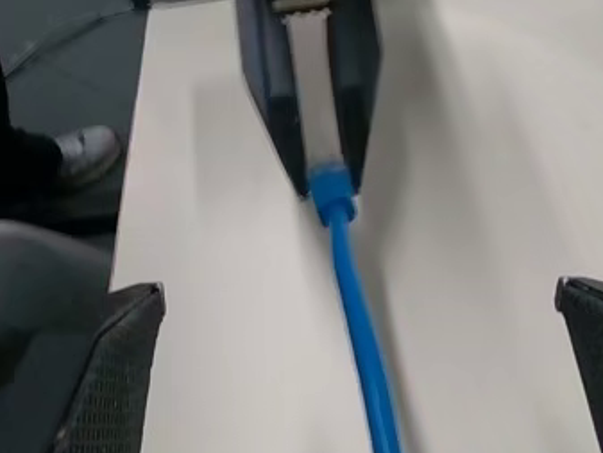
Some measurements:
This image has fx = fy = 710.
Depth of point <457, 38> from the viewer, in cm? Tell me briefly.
In this image, the depth of point <457, 38> is roughly 28.9 centimeters.
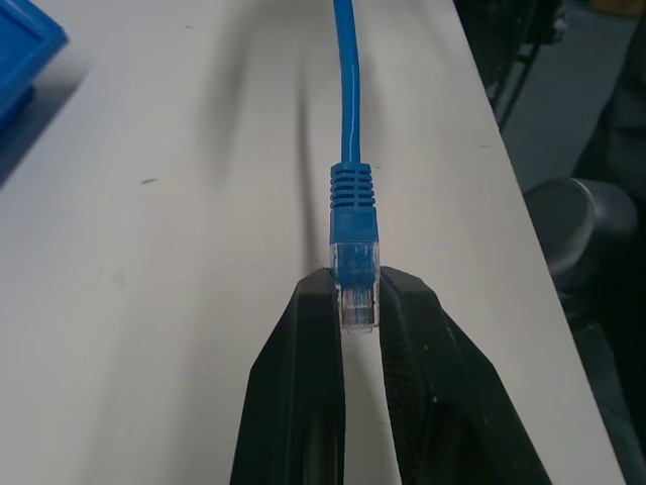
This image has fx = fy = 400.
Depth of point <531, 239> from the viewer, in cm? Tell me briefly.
In this image, the depth of point <531, 239> is roughly 16.3 centimeters.
